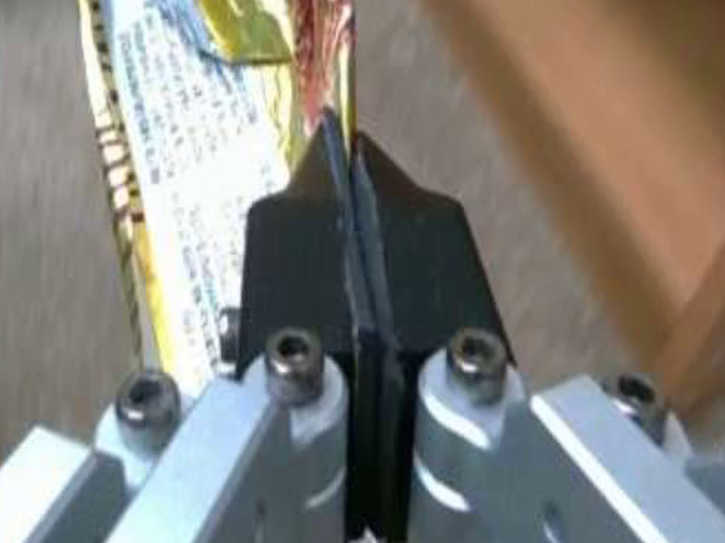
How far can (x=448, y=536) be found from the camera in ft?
0.323

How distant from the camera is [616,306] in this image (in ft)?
1.152

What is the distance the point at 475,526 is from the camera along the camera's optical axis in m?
0.097

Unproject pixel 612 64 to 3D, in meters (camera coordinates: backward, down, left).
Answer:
(-0.387, -0.083, -0.131)

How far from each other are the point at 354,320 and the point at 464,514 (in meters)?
0.025

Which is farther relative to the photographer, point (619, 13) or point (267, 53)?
point (619, 13)

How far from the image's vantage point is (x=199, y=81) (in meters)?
0.166

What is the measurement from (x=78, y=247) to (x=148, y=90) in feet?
0.691

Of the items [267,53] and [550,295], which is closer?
[267,53]

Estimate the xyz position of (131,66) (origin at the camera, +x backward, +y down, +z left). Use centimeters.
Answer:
(-16.8, -3.7, 5.6)

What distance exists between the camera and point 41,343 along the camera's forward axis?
32.5 cm

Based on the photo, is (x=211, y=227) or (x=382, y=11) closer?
(x=211, y=227)

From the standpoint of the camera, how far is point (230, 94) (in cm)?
16.4

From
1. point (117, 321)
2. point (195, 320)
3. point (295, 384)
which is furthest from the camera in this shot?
point (117, 321)

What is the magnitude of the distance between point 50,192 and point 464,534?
329 mm

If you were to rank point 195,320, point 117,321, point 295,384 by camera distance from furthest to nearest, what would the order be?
1. point 117,321
2. point 195,320
3. point 295,384

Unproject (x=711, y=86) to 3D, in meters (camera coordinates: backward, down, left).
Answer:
(-0.383, -0.072, -0.178)

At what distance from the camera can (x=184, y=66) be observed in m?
0.166

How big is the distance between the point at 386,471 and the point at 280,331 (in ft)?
0.074

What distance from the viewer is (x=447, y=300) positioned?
0.361 ft

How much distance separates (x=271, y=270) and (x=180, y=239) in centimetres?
5.6

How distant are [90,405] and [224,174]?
0.186m

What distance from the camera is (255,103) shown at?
0.535 ft
